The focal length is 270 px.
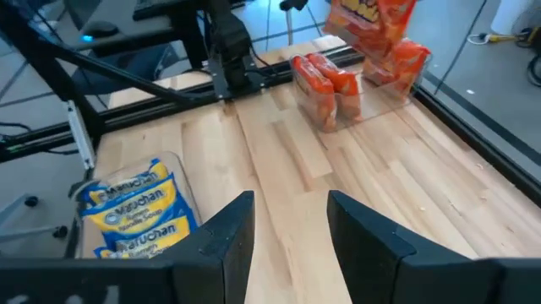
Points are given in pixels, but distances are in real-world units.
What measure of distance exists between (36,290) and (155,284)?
15mm

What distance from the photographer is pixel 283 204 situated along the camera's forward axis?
0.473m

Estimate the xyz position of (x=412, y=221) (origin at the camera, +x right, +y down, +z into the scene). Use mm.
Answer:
(225, 106, 423)

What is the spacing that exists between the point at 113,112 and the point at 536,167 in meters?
1.892

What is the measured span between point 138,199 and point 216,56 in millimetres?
386

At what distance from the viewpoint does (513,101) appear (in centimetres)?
171.0

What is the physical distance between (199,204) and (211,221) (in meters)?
0.440

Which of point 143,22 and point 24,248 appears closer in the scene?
point 143,22

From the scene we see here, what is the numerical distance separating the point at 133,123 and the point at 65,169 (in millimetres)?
1602

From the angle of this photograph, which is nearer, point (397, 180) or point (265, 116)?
point (397, 180)

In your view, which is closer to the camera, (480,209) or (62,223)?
(480,209)

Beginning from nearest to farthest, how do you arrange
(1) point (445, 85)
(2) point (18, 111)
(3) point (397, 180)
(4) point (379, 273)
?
(4) point (379, 273) < (3) point (397, 180) < (1) point (445, 85) < (2) point (18, 111)

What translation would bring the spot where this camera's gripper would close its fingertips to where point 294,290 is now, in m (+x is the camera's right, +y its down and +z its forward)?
(0.027, 0.172, 0.270)

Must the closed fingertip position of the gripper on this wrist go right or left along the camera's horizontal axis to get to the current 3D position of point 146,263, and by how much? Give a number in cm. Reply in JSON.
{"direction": "left", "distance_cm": 2.6}

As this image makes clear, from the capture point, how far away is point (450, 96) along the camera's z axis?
182.8 centimetres

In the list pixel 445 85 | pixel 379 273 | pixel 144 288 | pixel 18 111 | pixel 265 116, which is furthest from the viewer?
pixel 18 111

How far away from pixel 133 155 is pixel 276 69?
0.419 m

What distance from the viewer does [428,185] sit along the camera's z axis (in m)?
0.462

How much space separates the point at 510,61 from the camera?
6.518 feet

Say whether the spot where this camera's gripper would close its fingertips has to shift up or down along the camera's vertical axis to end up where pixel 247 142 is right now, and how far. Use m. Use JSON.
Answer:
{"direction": "up", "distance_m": 0.043}

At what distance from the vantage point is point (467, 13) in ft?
8.505

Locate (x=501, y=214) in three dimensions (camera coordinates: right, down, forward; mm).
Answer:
(357, 93, 412)

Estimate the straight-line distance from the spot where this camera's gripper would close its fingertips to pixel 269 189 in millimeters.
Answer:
392

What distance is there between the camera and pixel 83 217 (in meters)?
0.397

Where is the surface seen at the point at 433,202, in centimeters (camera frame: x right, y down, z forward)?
(26.8, 7.8, 44.0)

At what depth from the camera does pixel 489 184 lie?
449mm

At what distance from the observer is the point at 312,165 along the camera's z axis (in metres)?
0.523
